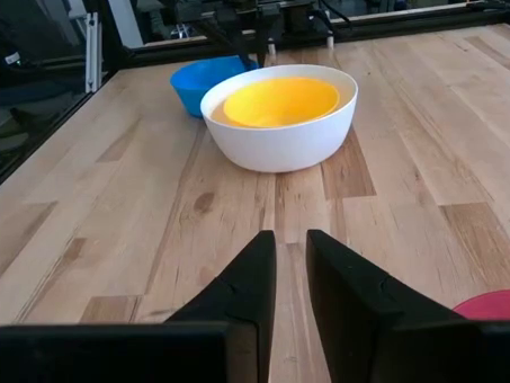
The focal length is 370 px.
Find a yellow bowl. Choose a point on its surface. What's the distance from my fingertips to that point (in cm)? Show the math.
Where the fingertips would meet: pixel (292, 243), depth ≈ 10.9 cm
Yellow bowl: pixel (282, 99), depth ≈ 41.6 cm
Ahead = object depth - fingertip depth = 41.6 - 10.9 = 30.7 cm
Right of the fingertips ≈ 1.8 cm
Down from the fingertips ≈ -11.2 cm
Straight-line distance = sqrt(ahead^2 + right^2 + down^2) = sqrt(30.7^2 + 1.8^2 + (-11.2)^2) = 32.7 cm
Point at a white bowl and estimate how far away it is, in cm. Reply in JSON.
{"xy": [282, 135], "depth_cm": 31.0}
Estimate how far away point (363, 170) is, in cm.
34.2
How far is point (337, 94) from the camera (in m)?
0.371
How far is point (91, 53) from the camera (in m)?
0.667
